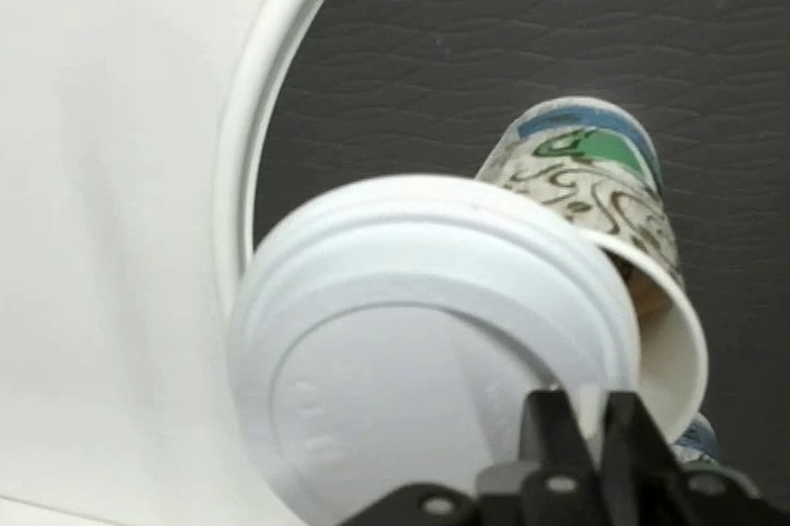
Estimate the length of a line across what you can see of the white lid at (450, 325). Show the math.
Physical span ≈ 8.0 cm
Edges: (232, 385), (620, 280)
Apparent span = √((620 − 232)² + (385 − 280)²) = 402 px
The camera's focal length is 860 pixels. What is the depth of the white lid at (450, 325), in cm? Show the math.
Depth = focal length × physical span / apparent span = 860 × 8.0 / 402 = 17.1 cm
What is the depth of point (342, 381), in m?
0.168
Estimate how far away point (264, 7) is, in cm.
30.4
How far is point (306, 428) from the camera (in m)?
0.174
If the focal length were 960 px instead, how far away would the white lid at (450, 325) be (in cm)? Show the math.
Depth = focal length × physical span / apparent span = 960 × 8.0 / 402 = 19.1 cm
